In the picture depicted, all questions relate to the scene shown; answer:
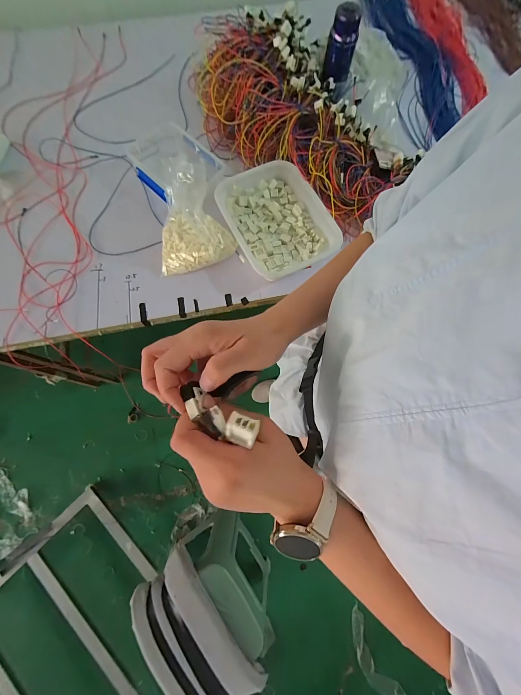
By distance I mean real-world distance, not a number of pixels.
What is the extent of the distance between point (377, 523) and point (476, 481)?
3.02 inches

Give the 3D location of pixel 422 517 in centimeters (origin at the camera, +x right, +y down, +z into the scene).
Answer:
(10.7, 11.2, 18.2)

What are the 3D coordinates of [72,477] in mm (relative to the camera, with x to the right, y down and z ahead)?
(-860, 594, 1264)

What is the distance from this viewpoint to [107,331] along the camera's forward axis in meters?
0.698

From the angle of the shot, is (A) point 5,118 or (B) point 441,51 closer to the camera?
(A) point 5,118

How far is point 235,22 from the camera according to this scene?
0.765 meters

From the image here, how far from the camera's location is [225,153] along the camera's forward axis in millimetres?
829

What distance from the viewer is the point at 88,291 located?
0.707 meters

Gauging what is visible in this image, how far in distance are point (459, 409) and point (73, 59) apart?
4.786ft

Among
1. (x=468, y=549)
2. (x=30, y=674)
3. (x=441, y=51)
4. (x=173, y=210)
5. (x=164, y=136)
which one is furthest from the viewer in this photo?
(x=30, y=674)

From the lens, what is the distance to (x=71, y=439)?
1.299 m

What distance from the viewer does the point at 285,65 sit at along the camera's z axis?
2.468 feet

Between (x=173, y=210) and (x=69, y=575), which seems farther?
(x=69, y=575)

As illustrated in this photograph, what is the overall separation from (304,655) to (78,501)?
114.5 centimetres

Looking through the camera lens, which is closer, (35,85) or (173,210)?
(173,210)

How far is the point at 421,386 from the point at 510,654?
163 millimetres

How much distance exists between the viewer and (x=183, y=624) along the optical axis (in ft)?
2.493

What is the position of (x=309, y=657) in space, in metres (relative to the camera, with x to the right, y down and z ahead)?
(0.206, 1.303, 1.165)

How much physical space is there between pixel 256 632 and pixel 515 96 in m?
1.217

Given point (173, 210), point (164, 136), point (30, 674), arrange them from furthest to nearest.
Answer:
point (30, 674) → point (164, 136) → point (173, 210)

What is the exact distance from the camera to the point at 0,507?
117.9 centimetres

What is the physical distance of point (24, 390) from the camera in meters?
1.267

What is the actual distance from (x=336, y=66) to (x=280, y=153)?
0.997 ft
